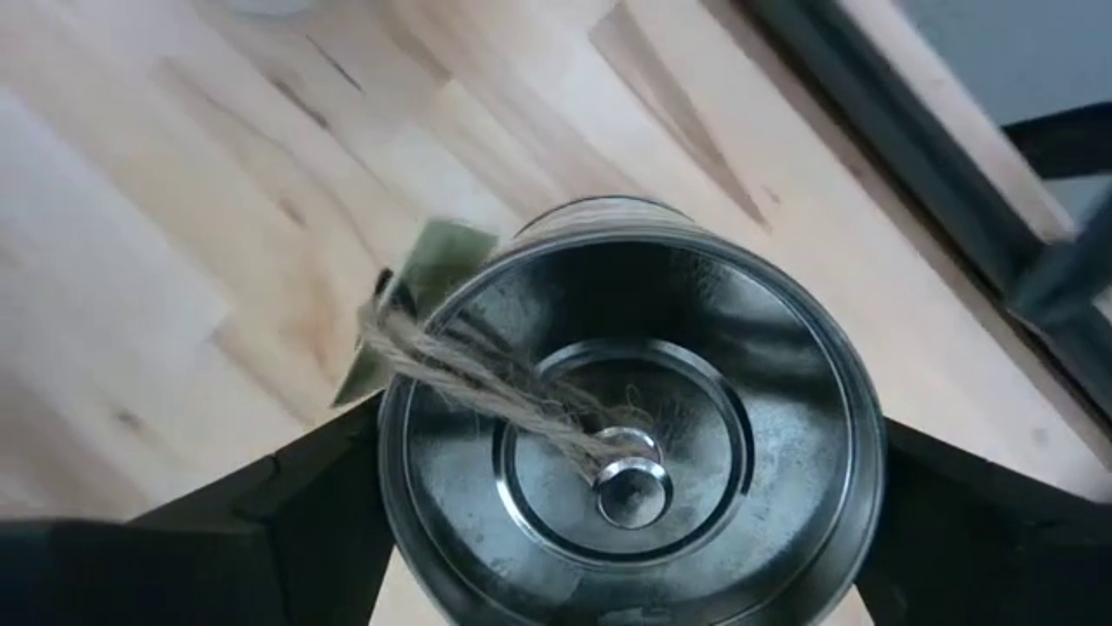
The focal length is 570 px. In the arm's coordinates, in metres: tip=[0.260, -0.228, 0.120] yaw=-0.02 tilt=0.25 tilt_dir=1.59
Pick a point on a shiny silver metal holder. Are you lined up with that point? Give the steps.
Shiny silver metal holder: pixel (628, 433)
Where the gripper would land: (608, 411)
Gap right in the picture ≈ 0.000 m
Gap up in the picture ≈ 0.004 m
Picture right, in the arm's axes = (cos(yaw), sin(yaw)) = (cos(-0.02), sin(-0.02)) = (1.000, -0.020)
Picture up, in the arm's axes = (-sin(yaw), cos(yaw)) = (0.020, 1.000)
Move = gap right × picture right + gap up × picture up = 0.000 × (1.000, -0.020) + 0.004 × (0.020, 1.000) = (0.000, 0.004) m
Goal = tip + move = (0.260, -0.228) + (0.000, 0.004) = (0.260, -0.224) m
Distance to move = √(0.000² + 0.004²) = 0.004 m
Lined up (within 0.02 m)? 0.004 < 0.02, so yes
